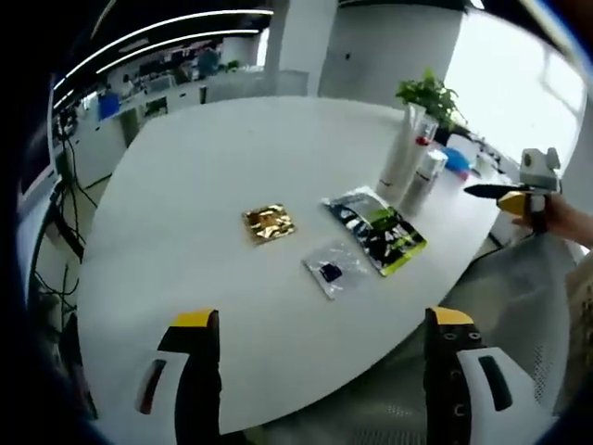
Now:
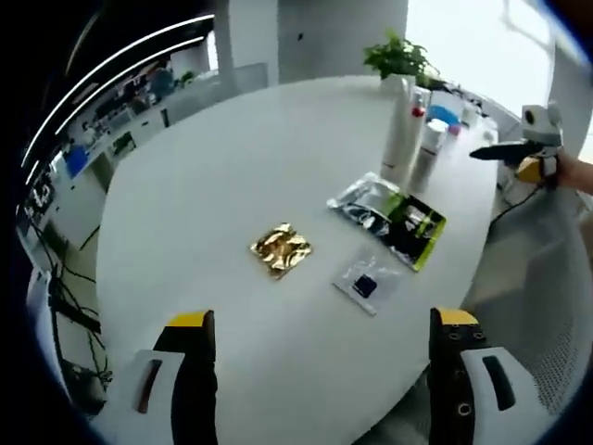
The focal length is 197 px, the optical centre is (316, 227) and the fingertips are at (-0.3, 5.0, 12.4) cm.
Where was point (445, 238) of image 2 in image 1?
[420, 258]
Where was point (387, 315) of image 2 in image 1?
[345, 303]
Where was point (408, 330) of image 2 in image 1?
[361, 324]
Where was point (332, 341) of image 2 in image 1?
[286, 309]
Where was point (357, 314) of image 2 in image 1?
[317, 294]
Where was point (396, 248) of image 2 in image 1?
[370, 251]
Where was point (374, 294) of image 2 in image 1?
[337, 281]
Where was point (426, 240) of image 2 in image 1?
[401, 253]
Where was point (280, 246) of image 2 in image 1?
[269, 220]
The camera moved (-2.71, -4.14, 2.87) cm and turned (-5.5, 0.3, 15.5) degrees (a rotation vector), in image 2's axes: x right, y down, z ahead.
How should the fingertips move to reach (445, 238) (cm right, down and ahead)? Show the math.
In image 1: (420, 258)
Lens distortion: too large to triangulate
Depth by eye ≈ 24.8 cm
Right of the camera ≈ 19.3 cm
Down from the camera ≈ 1.6 cm
From the fingertips = (right, down, depth) - fingertips = (19.3, 1.6, 24.8) - (-0.3, 5.0, 12.4) = (19.6, -3.4, 12.4) cm
Between the fingers? no
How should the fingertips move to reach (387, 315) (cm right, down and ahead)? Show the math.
In image 1: (345, 303)
Lens distortion: too large to triangulate
Depth by eye ≈ 19.0 cm
Right of the camera ≈ 7.9 cm
Down from the camera ≈ 9.6 cm
From the fingertips = (right, down, depth) - fingertips = (7.9, 9.6, 19.0) - (-0.3, 5.0, 12.4) = (8.2, 4.6, 6.6) cm
Between the fingers? no
